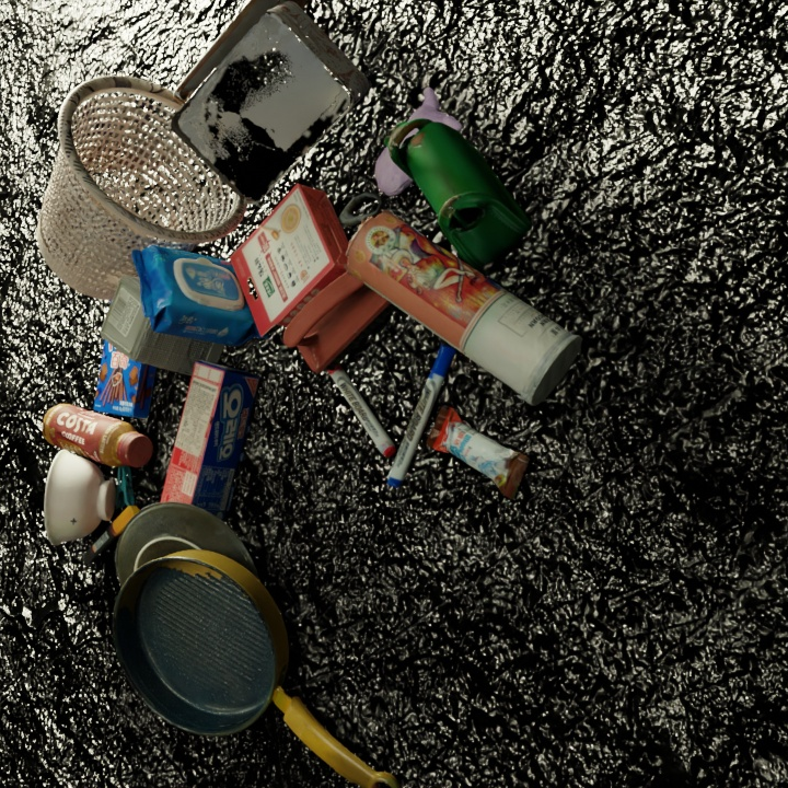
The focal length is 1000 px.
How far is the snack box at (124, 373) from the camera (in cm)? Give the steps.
Opposite edges: (107, 338), (96, 411)
Real size ≈ 9.2 cm
Size in the image = √((107 - 96)² + (411 - 338)²) = 74 px
Distance = focal length · real size / size in the image = 1000 · 9.2 / 74 = 124.3 cm
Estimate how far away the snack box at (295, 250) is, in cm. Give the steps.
Opposite edges: (243, 294), (335, 213)
Real size ≈ 13.1 cm
Size in the image = √((335 - 243)² + (294 - 213)²) = 123 px
Distance = focal length · real size / size in the image = 1000 · 13.1 / 123 = 106.5 cm
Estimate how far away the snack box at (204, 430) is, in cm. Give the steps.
Opposite edges: (228, 368), (194, 504)
Real size ≈ 15.7 cm
Size in the image = √((228 - 194)² + (504 - 368)²) = 140 px
Distance = focal length · real size / size in the image = 1000 · 15.7 / 140 = 112.1 cm
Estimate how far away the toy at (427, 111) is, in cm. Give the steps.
Opposite edges: (447, 113), (378, 190)
Real size ≈ 10.3 cm
Size in the image = √((447 - 378)² + (190 - 113)²) = 103 px
Distance = focal length · real size / size in the image = 1000 · 10.3 / 103 = 100.0 cm
